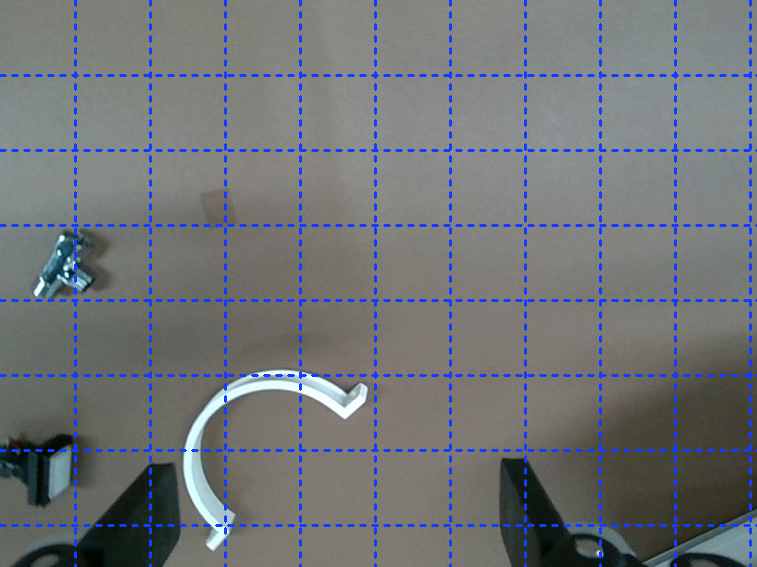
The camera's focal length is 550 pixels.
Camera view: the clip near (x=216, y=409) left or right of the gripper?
left

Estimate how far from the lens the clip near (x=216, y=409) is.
roughly 45.1 cm

